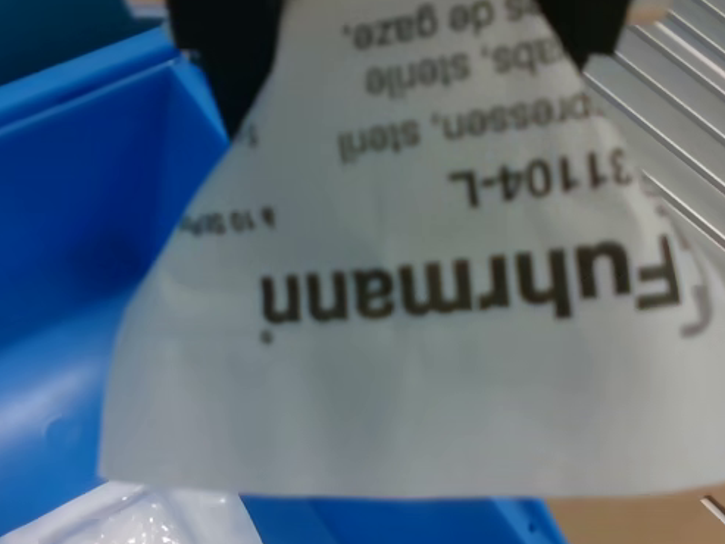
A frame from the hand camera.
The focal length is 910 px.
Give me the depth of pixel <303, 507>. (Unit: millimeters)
approximately 357 mm
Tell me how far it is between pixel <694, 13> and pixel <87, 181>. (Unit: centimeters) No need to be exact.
approximately 52 cm
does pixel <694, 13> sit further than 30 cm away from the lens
yes
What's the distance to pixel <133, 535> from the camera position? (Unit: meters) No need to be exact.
approximately 0.30 m
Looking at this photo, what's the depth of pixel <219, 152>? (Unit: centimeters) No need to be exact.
approximately 29 cm
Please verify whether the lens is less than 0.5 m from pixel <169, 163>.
yes
